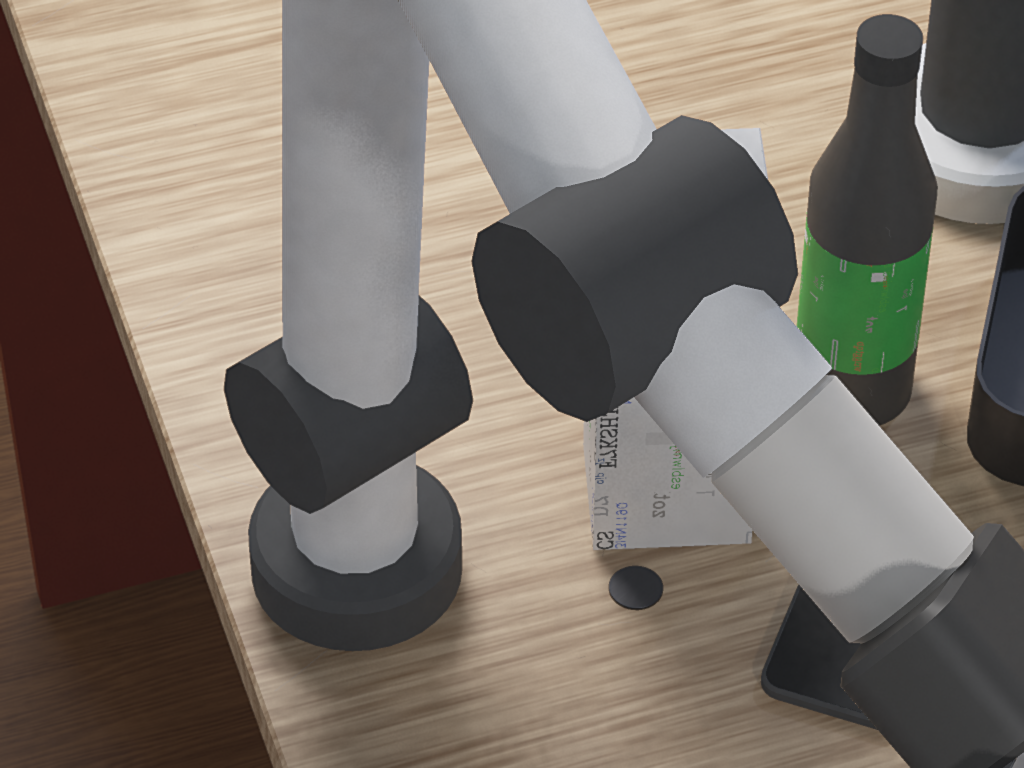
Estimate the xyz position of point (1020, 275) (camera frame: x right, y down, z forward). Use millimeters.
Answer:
(260, -55, 1762)

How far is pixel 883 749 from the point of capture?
5.128ft

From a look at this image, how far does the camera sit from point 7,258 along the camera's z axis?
2.340 metres

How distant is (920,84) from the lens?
1.813 metres

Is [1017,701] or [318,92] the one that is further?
[318,92]

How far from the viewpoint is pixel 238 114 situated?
1847 millimetres

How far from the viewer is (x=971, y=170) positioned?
1.769 m

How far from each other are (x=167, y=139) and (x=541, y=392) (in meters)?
0.685

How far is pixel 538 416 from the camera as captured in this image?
1.700 meters

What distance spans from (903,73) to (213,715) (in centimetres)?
114.4

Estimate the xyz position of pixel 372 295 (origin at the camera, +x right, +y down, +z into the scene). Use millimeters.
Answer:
(-59, -37, 1445)

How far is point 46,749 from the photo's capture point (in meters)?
2.524

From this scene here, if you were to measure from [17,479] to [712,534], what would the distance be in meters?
1.167

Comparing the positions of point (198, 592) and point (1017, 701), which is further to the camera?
point (198, 592)

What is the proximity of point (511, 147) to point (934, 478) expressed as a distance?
55.1 cm

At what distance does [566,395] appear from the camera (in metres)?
1.177

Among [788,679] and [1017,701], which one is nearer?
[1017,701]
